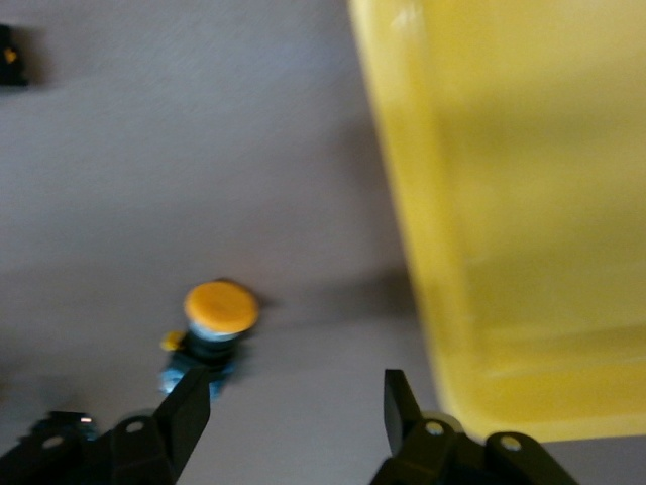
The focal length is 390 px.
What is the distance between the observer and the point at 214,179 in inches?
8.32

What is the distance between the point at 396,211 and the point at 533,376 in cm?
12.6

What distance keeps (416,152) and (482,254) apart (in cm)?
6.9

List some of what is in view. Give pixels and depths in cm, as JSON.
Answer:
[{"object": "button", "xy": [217, 323], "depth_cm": 22.3}]

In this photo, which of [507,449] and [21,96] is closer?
[507,449]

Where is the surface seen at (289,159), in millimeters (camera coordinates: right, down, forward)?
(-19, -44, 202)

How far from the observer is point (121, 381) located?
0.277 metres

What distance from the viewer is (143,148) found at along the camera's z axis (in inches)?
8.28

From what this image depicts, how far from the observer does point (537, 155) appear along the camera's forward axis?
0.182 meters

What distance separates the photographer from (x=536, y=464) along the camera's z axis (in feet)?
0.312

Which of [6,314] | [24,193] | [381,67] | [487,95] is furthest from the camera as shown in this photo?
[6,314]

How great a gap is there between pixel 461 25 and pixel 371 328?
16.1cm

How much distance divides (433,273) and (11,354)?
30.3cm

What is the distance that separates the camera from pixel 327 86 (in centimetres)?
18.6

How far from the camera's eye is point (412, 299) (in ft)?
0.727

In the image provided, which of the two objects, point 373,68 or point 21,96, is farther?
point 21,96

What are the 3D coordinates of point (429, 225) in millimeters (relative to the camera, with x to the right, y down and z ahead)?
(48, -8, 181)

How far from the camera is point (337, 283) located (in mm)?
224
